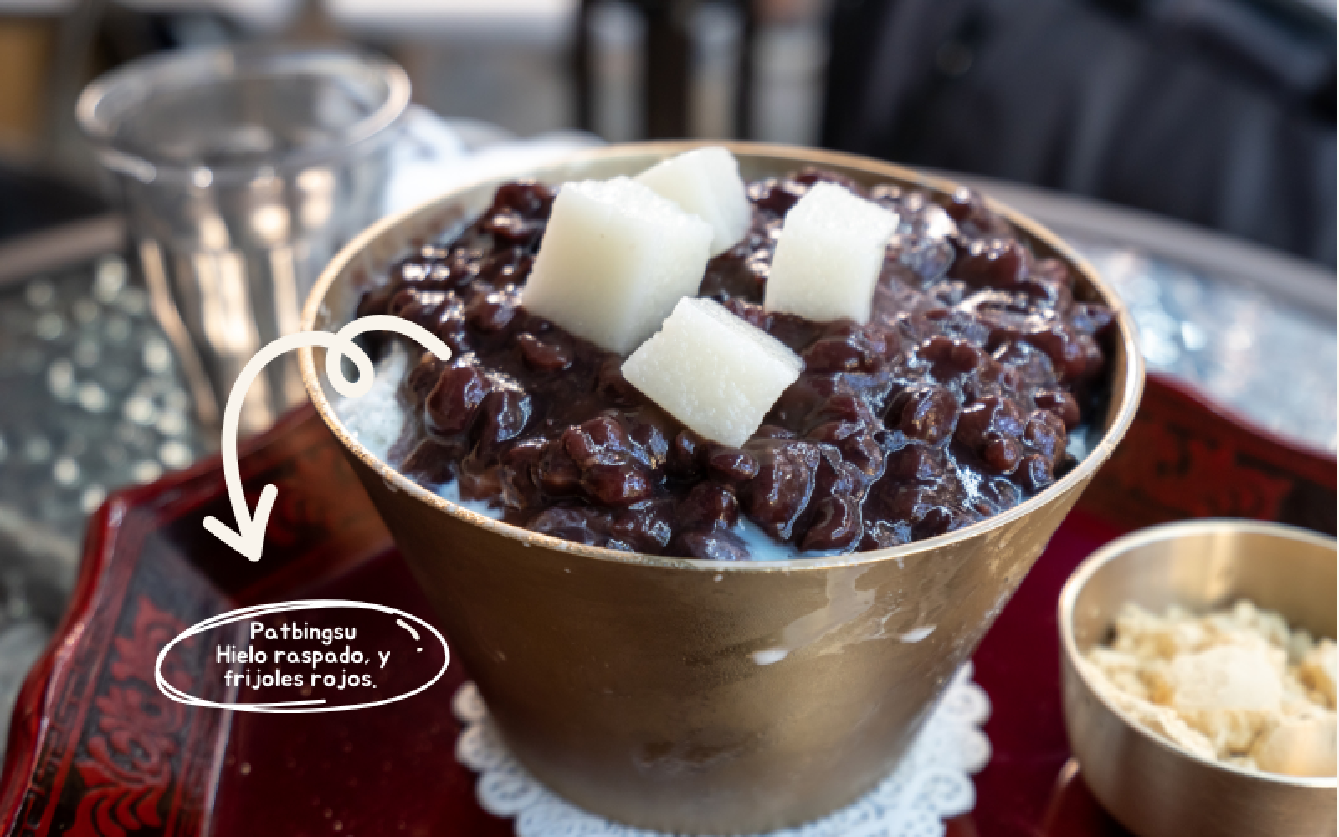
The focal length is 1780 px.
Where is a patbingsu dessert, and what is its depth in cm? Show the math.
Position in the image: (732, 362)
Edge pixels: (384, 362), (1100, 362)
Size in pixels = 1100 - 384 = 716 px
Actual size ≈ 12.8 cm
Depth = focal length · actual size / size in pixels = 1780 · 12.8 / 716 = 31.8 cm
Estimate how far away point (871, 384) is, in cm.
31.7
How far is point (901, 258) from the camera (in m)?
0.35
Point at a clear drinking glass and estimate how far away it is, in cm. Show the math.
Position in the image: (241, 193)
Edge pixels: (205, 424), (265, 49)
Size in pixels = √((265 - 205)² + (424 - 49)²) = 380 px
Actual size ≈ 10.3 cm
Depth = focal length · actual size / size in pixels = 1780 · 10.3 / 380 = 48.2 cm
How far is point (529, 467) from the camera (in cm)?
30.4
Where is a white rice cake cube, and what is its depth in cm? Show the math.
Position in the image: (615, 261)
Edge pixels: (529, 312), (695, 216)
Size in pixels = √((695 - 529)² + (312 - 216)²) = 192 px
Actual size ≈ 3.4 cm
Depth = focal length · actual size / size in pixels = 1780 · 3.4 / 192 = 31.5 cm
